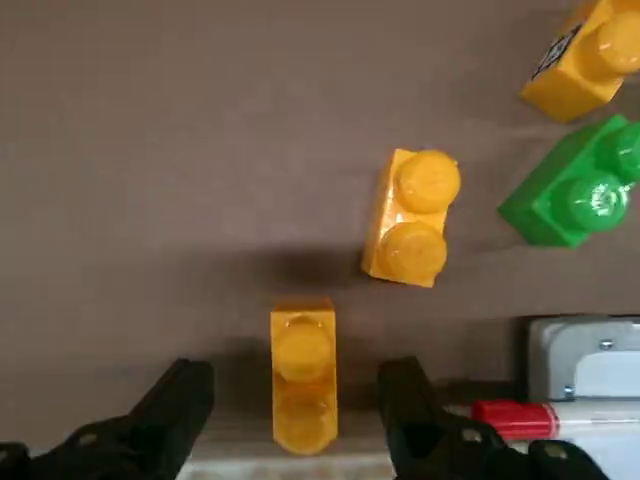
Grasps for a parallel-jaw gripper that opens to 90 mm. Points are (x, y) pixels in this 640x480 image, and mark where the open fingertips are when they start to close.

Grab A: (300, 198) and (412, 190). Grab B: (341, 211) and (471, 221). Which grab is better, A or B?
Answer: B

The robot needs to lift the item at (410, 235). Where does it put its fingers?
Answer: [[355, 209], [457, 229]]

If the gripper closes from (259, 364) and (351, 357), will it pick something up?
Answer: Yes

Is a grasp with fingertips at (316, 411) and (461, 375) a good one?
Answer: No

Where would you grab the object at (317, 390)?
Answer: [[254, 367], [355, 363]]

